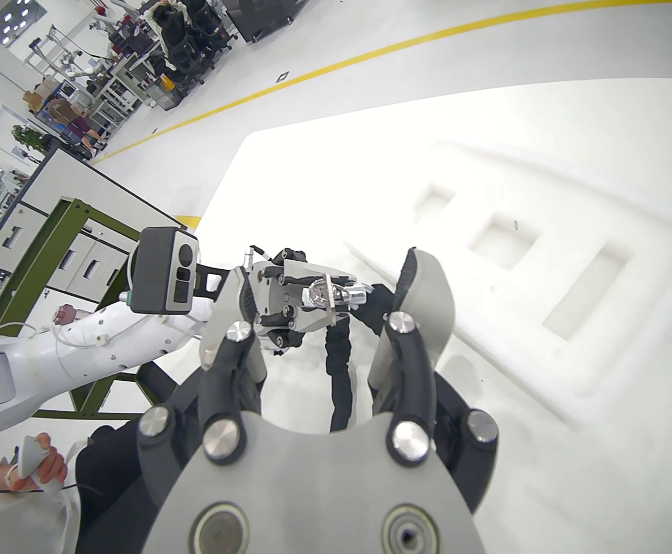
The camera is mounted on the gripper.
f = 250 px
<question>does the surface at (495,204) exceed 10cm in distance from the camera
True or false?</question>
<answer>True</answer>
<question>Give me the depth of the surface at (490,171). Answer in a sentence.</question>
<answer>From the look of it, the surface at (490,171) is 27.7cm from the camera.</answer>
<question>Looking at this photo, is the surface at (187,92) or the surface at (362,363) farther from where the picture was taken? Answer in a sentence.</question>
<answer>Depth comparison of the surface at (187,92) and the surface at (362,363): the farther is the surface at (187,92).</answer>
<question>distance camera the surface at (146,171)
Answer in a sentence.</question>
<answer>The distance from the camera to the surface at (146,171) is 313.3cm.</answer>
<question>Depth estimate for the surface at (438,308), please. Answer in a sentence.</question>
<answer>Along the camera's viewing axis, the surface at (438,308) is 9.5cm out.</answer>
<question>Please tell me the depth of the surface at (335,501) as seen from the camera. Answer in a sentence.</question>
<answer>Along the camera's viewing axis, the surface at (335,501) is 4.8cm out.</answer>
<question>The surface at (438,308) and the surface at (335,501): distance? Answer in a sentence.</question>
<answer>The straight-line distance between the surface at (438,308) and the surface at (335,501) is 6.9cm.</answer>
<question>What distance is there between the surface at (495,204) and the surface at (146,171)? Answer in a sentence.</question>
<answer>The Euclidean distance from the surface at (495,204) to the surface at (146,171) measures 397.6cm.</answer>
